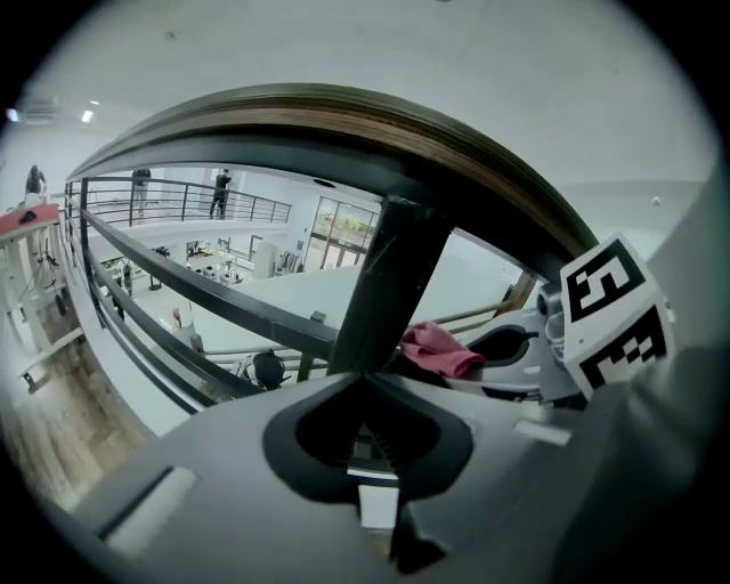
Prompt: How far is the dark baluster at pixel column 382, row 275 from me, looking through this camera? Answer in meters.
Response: approximately 0.132 meters

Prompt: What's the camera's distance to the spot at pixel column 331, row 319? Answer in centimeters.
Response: approximately 166.9 centimeters

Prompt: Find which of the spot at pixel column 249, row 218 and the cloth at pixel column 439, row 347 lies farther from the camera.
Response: the spot at pixel column 249, row 218

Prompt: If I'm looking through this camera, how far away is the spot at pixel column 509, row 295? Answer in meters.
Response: approximately 1.388 meters

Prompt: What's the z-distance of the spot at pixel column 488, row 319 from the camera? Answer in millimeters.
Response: approximately 1480 millimeters

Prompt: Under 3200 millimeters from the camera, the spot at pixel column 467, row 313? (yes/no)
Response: yes

